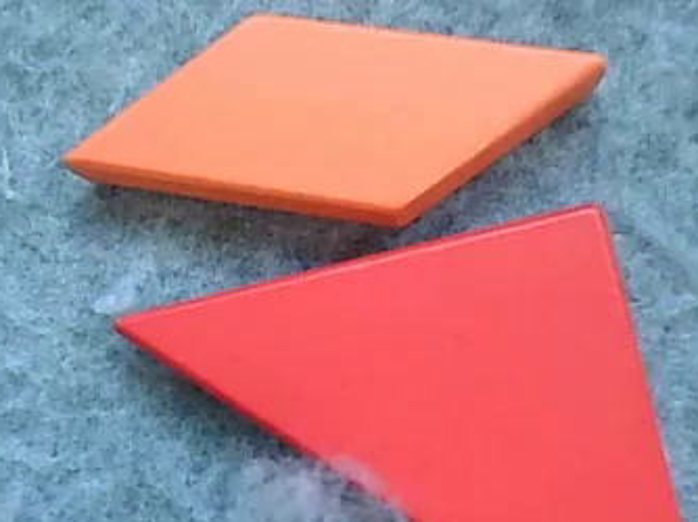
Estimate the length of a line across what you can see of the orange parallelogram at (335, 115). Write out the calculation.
Real span ≈ 2.6 cm
Opposite edges: (323, 216), (346, 23)
Span in pixels = √((346 − 323)² + (216 − 23)²) = 194 px
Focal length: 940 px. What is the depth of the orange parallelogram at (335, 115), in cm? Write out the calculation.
Depth = focal length × real span / span in pixels = 940 × 2.6 / 194 = 12.6 cm
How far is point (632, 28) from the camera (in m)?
0.13
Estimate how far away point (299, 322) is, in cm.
12.5
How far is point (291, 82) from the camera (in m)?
0.13
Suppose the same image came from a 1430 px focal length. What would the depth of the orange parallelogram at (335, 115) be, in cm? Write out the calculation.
Depth = focal length × real span / span in pixels = 1430 × 2.6 / 194 = 19.2 cm
